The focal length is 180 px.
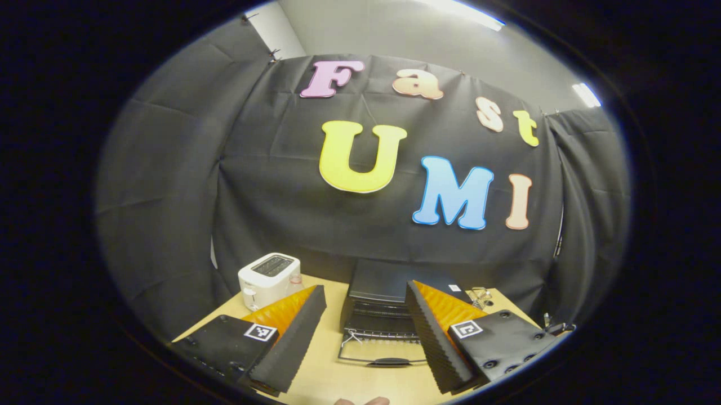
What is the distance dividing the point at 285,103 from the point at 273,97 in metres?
0.10

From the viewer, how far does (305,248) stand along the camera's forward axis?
742mm

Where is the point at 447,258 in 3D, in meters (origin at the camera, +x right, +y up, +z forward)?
(0.381, -0.261, 0.702)

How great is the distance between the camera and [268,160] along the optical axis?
0.71 meters

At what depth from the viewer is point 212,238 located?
2.195 feet

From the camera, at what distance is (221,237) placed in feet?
2.27

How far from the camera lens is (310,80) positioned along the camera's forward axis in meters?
0.71

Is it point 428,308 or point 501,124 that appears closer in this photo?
point 428,308

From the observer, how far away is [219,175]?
2.110 ft

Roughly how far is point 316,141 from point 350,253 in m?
0.56

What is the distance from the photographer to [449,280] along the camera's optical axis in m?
0.49

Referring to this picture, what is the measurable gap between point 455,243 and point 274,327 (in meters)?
0.79

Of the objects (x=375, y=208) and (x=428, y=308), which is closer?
(x=428, y=308)

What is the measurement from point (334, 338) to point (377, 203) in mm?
574

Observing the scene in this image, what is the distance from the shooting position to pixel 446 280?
485 mm

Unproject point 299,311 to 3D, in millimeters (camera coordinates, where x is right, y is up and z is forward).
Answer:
(-41, -78, 94)

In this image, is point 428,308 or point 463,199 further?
point 463,199

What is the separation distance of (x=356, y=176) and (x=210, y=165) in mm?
662

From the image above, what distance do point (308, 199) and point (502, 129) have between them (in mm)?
1087

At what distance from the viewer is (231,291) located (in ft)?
2.33

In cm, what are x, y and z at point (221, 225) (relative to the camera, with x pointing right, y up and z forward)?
(-68.4, -10.4, 68.2)
